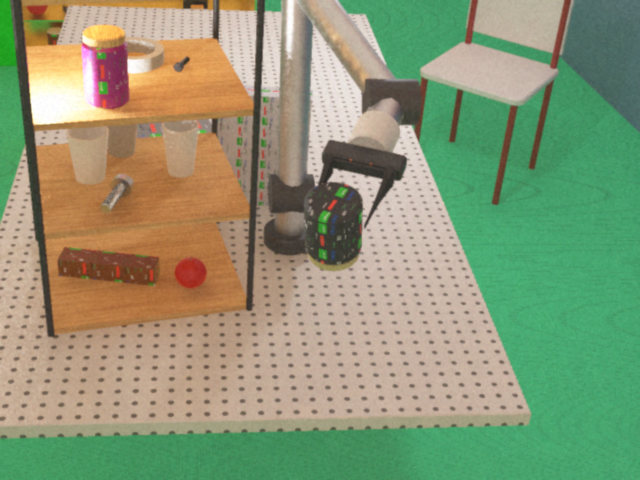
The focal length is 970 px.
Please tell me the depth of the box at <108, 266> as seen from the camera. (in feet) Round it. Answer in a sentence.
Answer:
I'd estimate 6 feet.
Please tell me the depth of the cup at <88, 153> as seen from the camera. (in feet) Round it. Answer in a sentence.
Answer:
I'd estimate 6 feet.
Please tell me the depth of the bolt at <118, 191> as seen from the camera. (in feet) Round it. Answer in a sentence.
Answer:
I'd estimate 6 feet.
